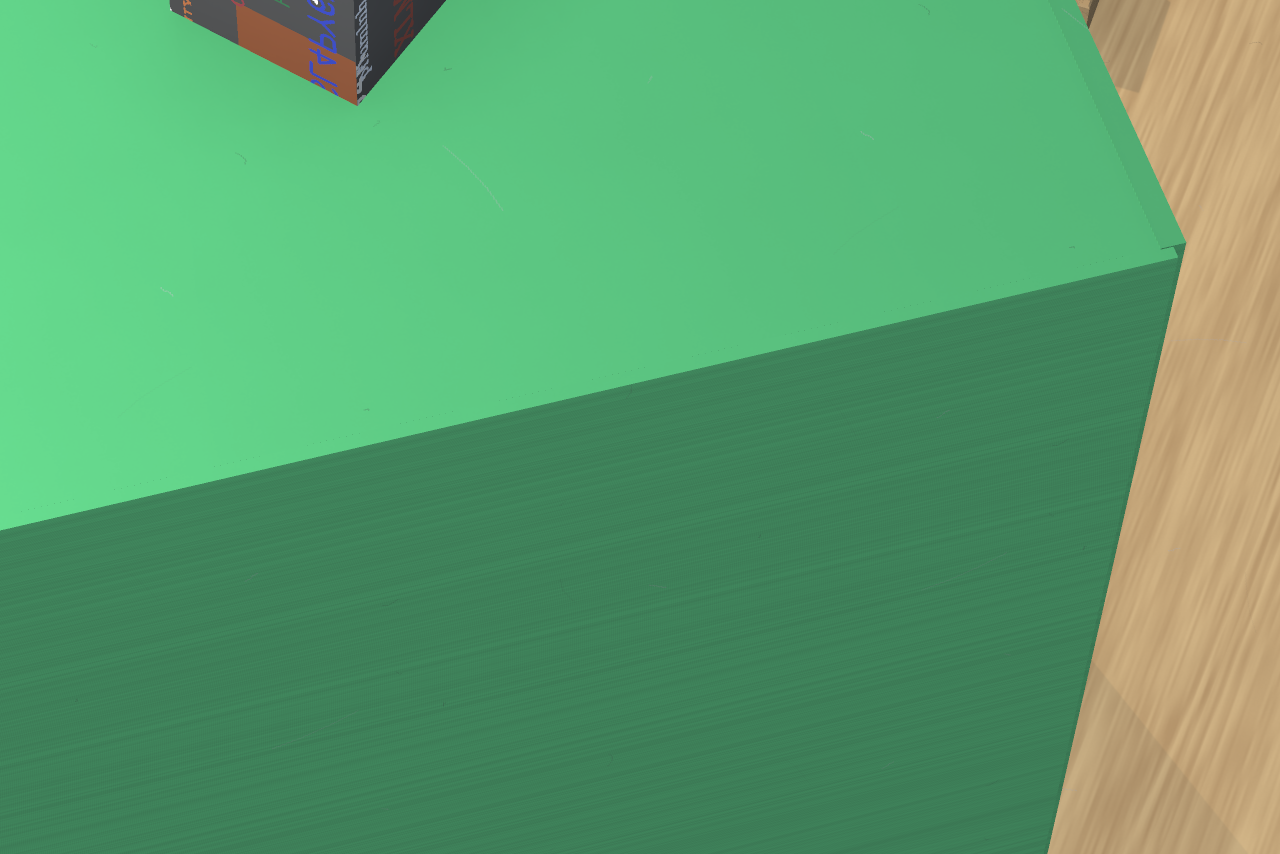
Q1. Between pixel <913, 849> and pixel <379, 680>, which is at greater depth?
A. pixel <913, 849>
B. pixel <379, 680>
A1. A

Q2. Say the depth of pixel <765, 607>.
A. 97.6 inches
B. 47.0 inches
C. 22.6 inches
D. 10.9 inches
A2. B

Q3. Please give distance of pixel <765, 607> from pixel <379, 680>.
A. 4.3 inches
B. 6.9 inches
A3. A

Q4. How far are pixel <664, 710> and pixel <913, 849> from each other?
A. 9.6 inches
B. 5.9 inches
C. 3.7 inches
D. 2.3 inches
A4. B

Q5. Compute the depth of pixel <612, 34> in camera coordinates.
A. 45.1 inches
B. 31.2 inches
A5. A

